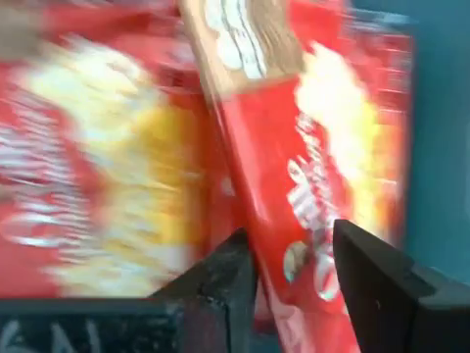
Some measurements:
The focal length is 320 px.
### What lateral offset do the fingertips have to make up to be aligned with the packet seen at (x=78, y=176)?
8.7 centimetres left

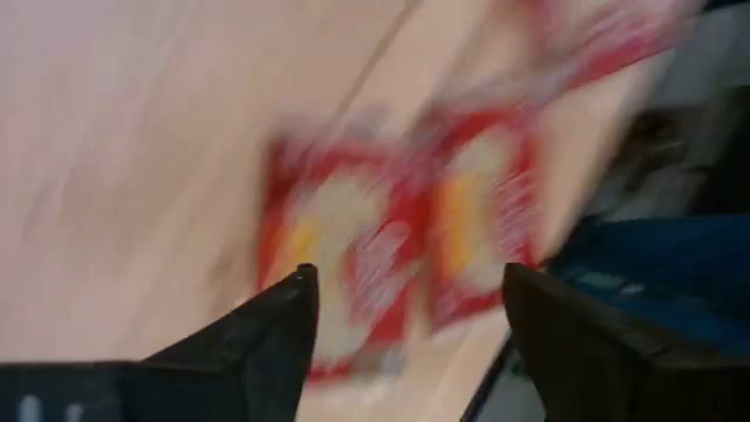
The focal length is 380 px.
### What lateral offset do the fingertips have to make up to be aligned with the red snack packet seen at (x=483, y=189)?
6.6 centimetres right

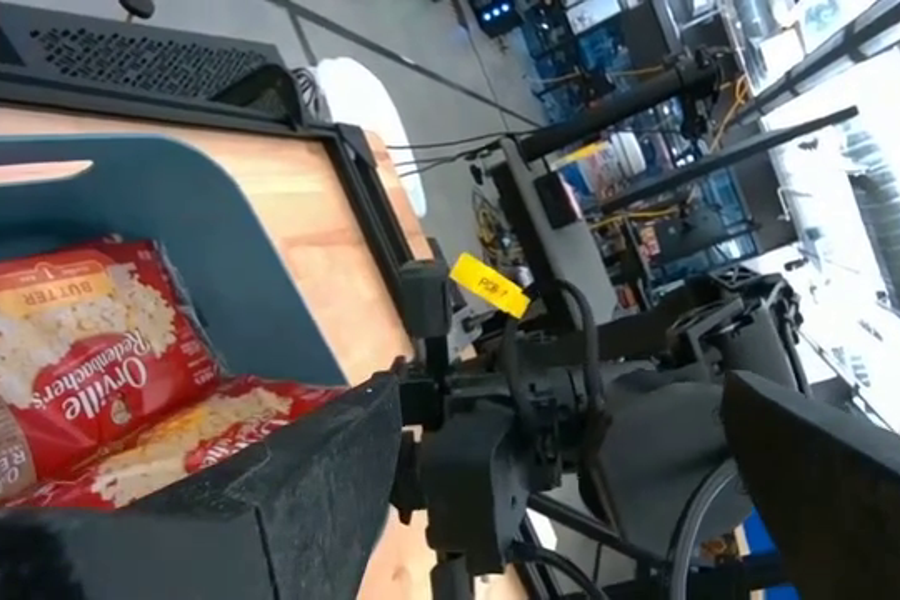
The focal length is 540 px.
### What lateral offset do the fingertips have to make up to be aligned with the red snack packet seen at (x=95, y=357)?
23.5 centimetres left

